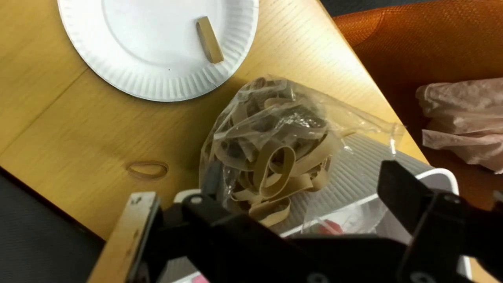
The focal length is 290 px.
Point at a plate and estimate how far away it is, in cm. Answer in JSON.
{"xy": [133, 36], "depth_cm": 35.0}
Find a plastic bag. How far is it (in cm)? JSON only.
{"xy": [283, 126], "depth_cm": 23.6}
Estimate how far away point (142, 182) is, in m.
0.41
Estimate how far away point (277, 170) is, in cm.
24.8
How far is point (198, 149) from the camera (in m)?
0.41
